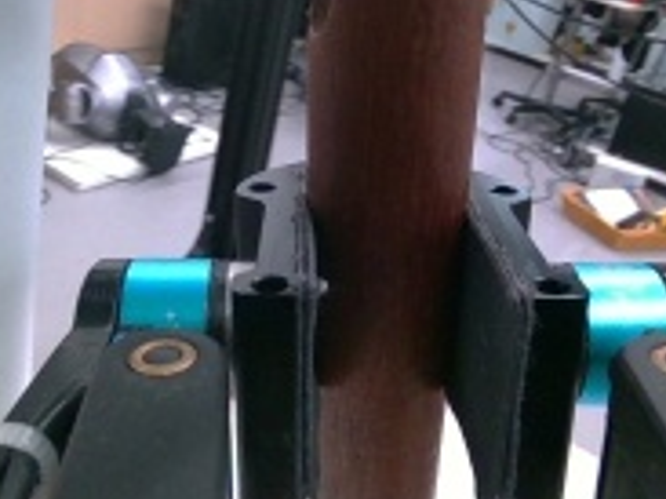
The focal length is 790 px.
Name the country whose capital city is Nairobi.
Nairobi is the capital of Kenya.
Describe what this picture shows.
A black gripper with bright blue cylindrical parts is closed around a brown upright cylinder, with a cluttered room and cables on the floor behind it.
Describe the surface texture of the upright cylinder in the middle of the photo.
It has a fine wood-like grain running along its length.
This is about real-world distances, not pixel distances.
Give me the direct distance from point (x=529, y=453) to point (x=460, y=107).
Roughly 0.04 m in a straight line.
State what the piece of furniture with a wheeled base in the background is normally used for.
It is an office chair, normally used for sitting at a desk.
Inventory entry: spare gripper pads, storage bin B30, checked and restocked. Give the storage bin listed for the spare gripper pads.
Bin B30
